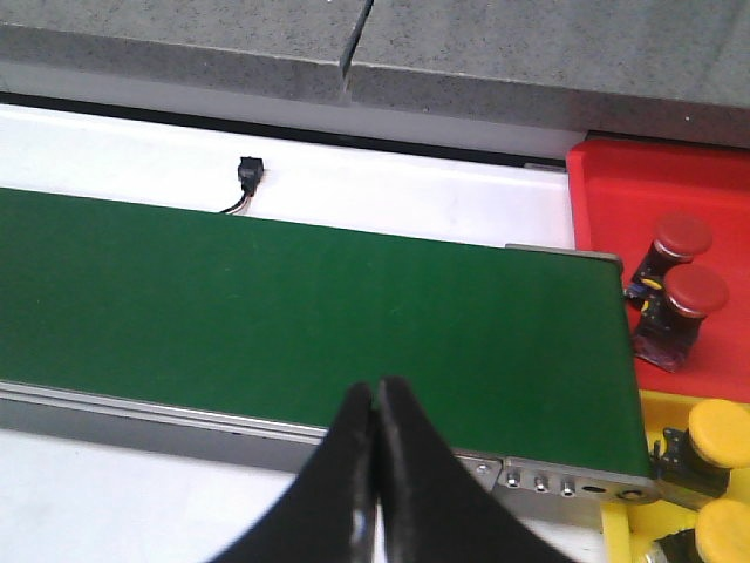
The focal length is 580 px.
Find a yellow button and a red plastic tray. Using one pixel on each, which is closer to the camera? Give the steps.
Yellow button: pixel (717, 422), depth ~ 30.8 cm
Red plastic tray: pixel (626, 182), depth ~ 53.4 cm
Comparison: 30.8 < 53.4
Closer to the camera: yellow button
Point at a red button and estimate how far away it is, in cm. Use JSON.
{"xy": [683, 233], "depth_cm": 39.5}
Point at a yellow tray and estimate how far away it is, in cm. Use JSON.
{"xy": [631, 527], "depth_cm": 34.7}
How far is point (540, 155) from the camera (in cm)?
55.5
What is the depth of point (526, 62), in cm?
50.1
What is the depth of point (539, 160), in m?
0.559
